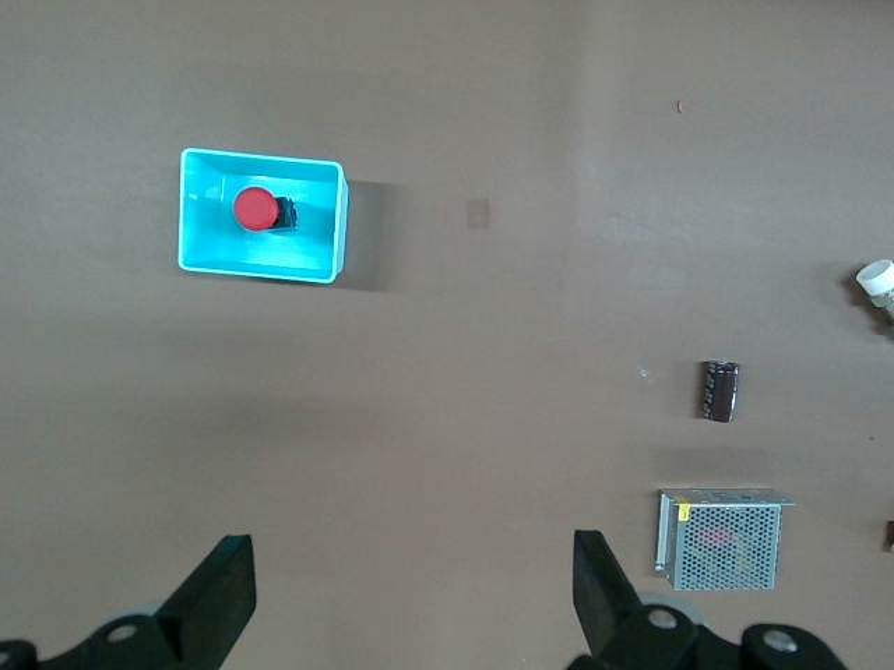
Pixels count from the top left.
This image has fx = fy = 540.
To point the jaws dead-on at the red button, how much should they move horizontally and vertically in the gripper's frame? Left: 0.161 metres; up: 0.151 metres
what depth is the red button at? Roughly 0.474 metres
